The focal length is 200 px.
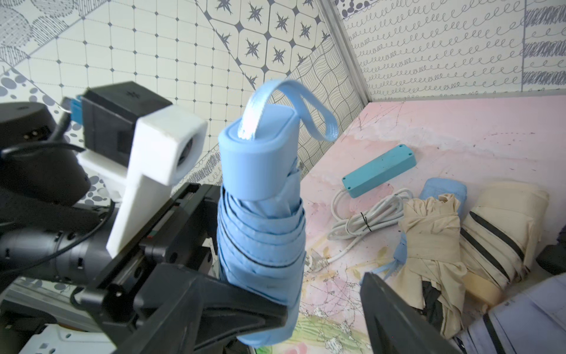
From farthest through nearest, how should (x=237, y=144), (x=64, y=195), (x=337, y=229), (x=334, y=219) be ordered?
(x=334, y=219) → (x=337, y=229) → (x=64, y=195) → (x=237, y=144)

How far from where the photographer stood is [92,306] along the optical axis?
9.6 cm

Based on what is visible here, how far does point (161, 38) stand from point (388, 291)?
0.584 m

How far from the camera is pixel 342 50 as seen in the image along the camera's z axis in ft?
2.189

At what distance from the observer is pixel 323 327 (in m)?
0.344

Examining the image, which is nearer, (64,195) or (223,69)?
(64,195)

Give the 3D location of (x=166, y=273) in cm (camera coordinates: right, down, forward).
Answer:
(-6.3, 5.2, 11.0)

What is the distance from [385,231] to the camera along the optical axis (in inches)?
15.34

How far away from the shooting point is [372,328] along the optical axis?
0.281 feet

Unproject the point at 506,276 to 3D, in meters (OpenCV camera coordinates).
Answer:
(0.275, 0.117, 0.239)

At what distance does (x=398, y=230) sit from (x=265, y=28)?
0.574 m

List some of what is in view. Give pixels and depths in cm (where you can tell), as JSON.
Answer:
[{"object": "teal power strip", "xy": [379, 171], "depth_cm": 45.2}, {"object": "folded light blue umbrella", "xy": [260, 230]}]

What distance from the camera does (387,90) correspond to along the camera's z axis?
2.205ft

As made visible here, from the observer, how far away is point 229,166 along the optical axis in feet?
0.260

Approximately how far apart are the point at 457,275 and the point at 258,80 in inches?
22.26

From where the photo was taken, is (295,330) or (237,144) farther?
(295,330)

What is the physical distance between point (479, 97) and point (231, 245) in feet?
2.139

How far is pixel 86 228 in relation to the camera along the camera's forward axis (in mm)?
146
